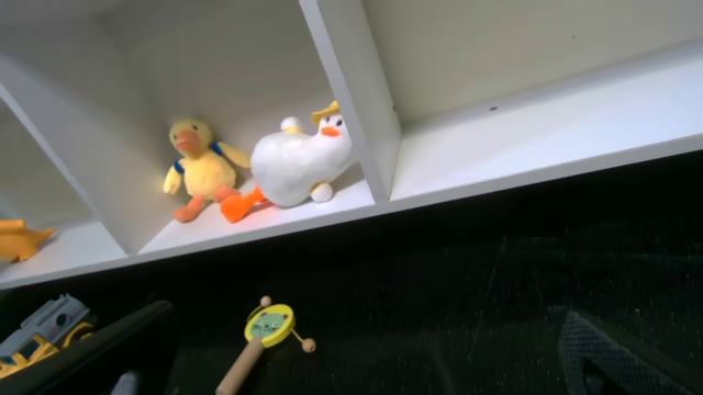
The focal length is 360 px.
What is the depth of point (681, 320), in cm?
23.3
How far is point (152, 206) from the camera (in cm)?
45.6
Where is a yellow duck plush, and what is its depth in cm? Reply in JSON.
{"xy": [198, 165], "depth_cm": 46.0}
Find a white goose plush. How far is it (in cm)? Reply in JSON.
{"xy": [297, 159], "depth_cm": 34.4}
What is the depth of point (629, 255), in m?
0.29
